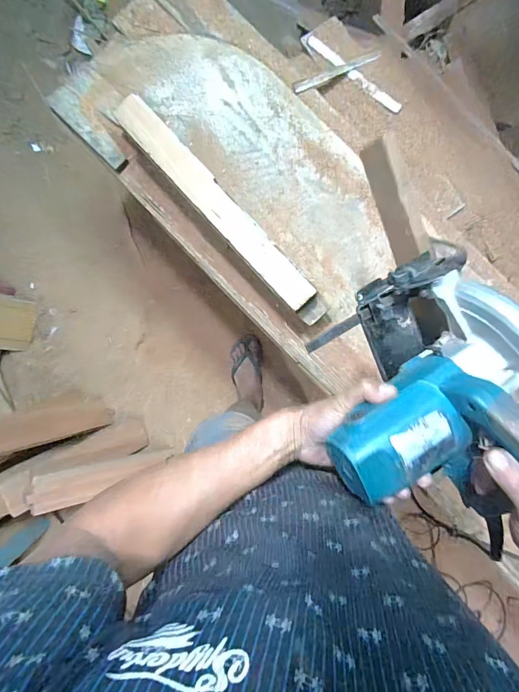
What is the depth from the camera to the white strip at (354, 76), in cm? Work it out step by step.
Edges: (303, 36), (399, 113)
Actual span parallel to the image plane ≈ 26.3 cm
Span in pixels = √((399 - 303)² + (113 - 36)²) = 123 px
Focal length ≈ 390 px
Depth = focal length × actual span / span in pixels = 390 × 26.3 / 123 = 83.4 cm
